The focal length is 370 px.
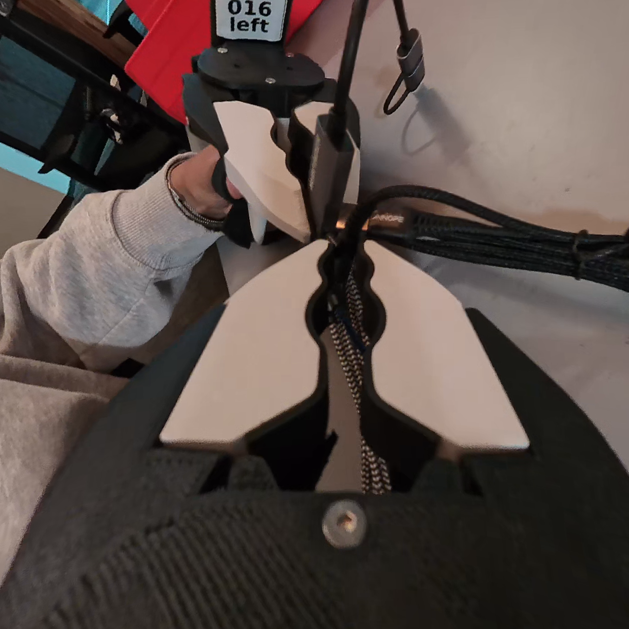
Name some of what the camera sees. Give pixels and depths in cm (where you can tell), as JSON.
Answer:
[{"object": "braided cable", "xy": [353, 355]}, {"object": "hub", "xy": [329, 167], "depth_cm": 13.0}]

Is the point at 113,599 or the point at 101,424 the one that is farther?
the point at 101,424

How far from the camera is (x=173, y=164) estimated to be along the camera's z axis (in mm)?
292

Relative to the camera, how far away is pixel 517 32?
0.619ft

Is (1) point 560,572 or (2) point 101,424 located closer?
(1) point 560,572

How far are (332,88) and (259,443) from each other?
21.1 cm

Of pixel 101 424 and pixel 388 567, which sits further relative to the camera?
pixel 101 424

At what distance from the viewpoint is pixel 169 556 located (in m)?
0.05

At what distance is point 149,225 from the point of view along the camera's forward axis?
298mm

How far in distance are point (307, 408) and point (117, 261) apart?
0.994ft

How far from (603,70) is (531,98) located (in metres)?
0.03

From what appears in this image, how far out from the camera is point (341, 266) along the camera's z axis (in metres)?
0.14

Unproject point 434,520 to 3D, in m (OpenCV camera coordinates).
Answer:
(0.017, 0.027, 0.054)

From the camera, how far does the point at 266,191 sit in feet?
0.51

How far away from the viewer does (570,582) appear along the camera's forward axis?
0.05 m

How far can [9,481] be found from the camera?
27.4 centimetres

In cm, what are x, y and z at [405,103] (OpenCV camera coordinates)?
(6.3, -14.6, 23.4)

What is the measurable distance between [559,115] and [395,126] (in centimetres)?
10.2
